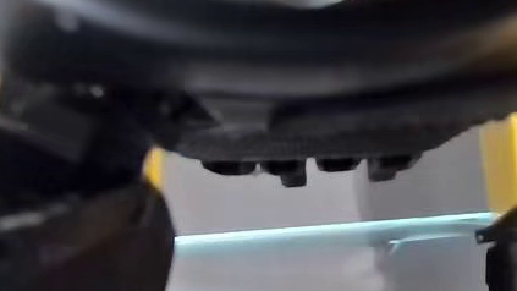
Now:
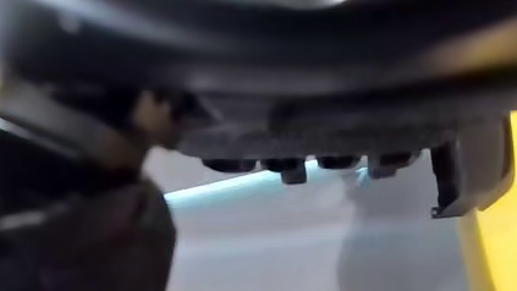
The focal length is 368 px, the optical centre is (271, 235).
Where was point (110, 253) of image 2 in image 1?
on the gripper
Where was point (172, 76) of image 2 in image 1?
on the gripper
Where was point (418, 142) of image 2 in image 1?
on the gripper
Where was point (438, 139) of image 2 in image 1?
on the gripper
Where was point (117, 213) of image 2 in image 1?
on the gripper
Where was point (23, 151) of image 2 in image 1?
on the gripper
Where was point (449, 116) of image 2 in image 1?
on the gripper
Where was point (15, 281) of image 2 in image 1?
on the gripper
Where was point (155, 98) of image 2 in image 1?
on the gripper
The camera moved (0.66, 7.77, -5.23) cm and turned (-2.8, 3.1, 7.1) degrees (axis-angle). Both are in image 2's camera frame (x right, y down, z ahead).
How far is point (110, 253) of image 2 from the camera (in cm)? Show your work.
Same point in image 1: it moves with the camera, so can't triangulate
Depth ≈ 6.0 cm
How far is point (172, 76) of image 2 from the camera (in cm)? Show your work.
Same point in image 1: it moves with the camera, so can't triangulate
Depth ≈ 5.2 cm
